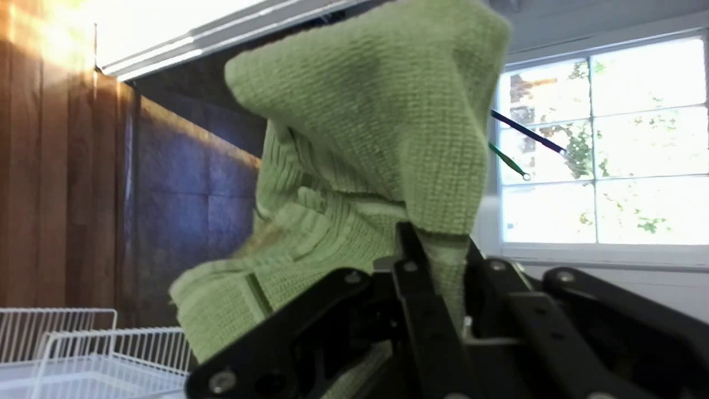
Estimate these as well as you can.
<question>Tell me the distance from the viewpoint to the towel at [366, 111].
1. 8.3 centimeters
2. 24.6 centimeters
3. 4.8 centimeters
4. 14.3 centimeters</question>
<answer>4. 14.3 centimeters</answer>
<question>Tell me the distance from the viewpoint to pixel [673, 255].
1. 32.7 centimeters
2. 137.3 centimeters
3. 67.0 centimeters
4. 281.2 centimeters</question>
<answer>2. 137.3 centimeters</answer>
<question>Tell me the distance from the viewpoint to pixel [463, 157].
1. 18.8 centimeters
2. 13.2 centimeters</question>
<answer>2. 13.2 centimeters</answer>
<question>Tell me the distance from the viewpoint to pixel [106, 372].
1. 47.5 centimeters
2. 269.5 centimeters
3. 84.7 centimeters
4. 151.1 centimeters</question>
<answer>3. 84.7 centimeters</answer>
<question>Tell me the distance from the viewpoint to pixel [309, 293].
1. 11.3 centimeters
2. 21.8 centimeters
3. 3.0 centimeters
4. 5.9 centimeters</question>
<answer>1. 11.3 centimeters</answer>
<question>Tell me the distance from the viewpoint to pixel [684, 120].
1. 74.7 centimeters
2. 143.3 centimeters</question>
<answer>2. 143.3 centimeters</answer>
